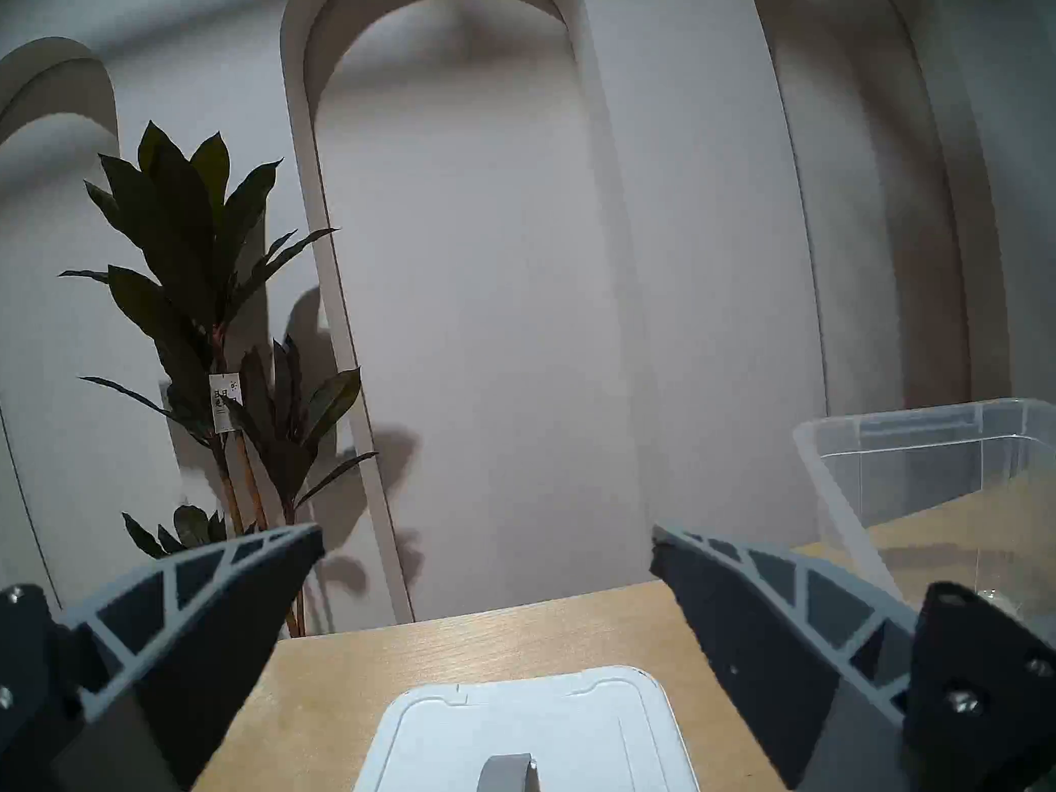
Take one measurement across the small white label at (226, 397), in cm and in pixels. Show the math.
True size: about 12.5 cm
Endpoints: (224, 373), (230, 431)
Apparent size = sqrt((230 - 224)^2 + (431 - 373)^2) = 58 px
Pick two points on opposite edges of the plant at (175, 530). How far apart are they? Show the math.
True size: about 20.9 cm
Endpoints: (131, 536), (225, 525)
Apparent size = sqrt((225 - 131)^2 + (536 - 525)^2) = 95 px
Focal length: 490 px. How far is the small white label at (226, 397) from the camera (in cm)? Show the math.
Distance from the camera = focal length * true size / apparent size = 490 * 12.5 / 58 = 105.6 cm
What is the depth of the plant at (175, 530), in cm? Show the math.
Distance from the camera = focal length * true size / apparent size = 490 * 20.9 / 95 = 107.8 cm
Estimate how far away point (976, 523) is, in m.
0.35
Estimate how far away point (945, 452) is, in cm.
33.3
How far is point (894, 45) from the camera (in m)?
1.42
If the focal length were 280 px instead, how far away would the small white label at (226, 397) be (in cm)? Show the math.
Distance from the camera = focal length * true size / apparent size = 280 * 12.5 / 58 = 60.3 cm
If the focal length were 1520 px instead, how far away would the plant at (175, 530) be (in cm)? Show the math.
Distance from the camera = focal length * true size / apparent size = 1520 * 20.9 / 95 = 334.4 cm
